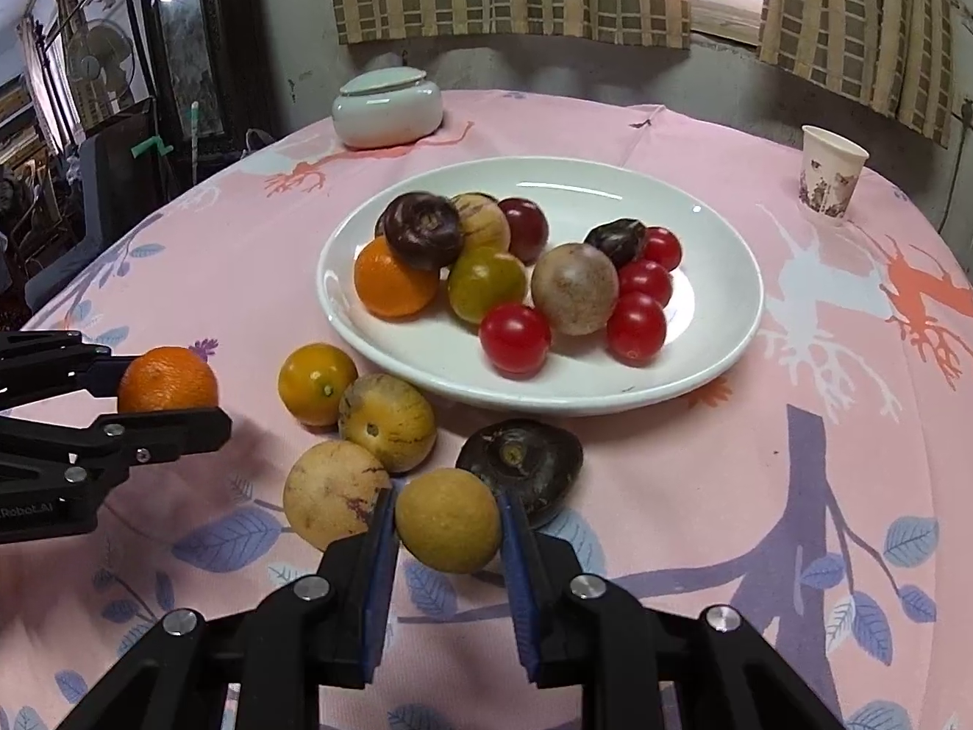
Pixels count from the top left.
**Question:** What is the distance between the yellow fruit located at [385, 416] and the white plate located at [716, 304], measured point to point? A rough figure will do.
**Answer:** 189 millimeters

**Question:** Please work out how wide the round tan-yellow fruit located at [447, 516] is. A rough figure will do.
**Answer:** 26 millimeters

**Question:** Which is nearer in depth, the yellow fruit located at [385, 416] or the dark purple fruit located at [422, 224]?
**Answer:** the yellow fruit

**Question:** Between the round tan-yellow fruit located at [447, 516] and the white jar located at [382, 108], which is further from where the shot was taken?
**Answer:** the white jar

**Question:** Please tell me the depth of the white plate located at [716, 304] as seen from the camera. A rough figure will do.
**Answer:** 220 millimeters

